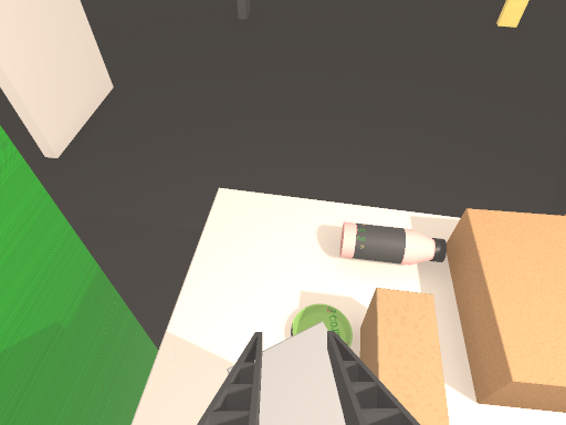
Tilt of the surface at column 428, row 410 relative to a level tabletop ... 0°
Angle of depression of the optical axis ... 51°
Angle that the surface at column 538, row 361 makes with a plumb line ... 90°
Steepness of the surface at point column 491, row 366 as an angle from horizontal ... 90°
